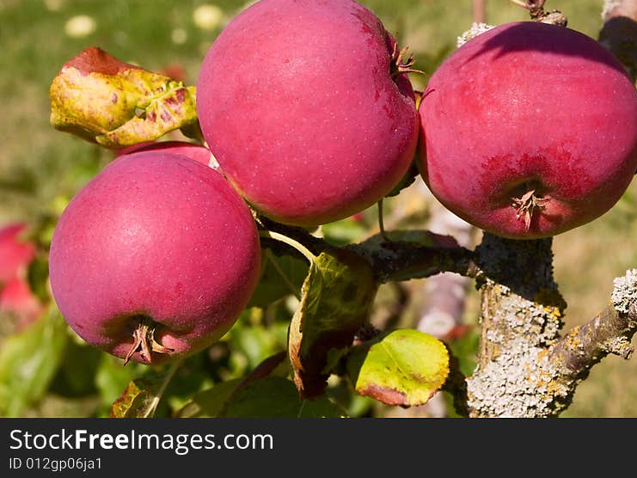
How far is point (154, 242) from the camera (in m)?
0.64
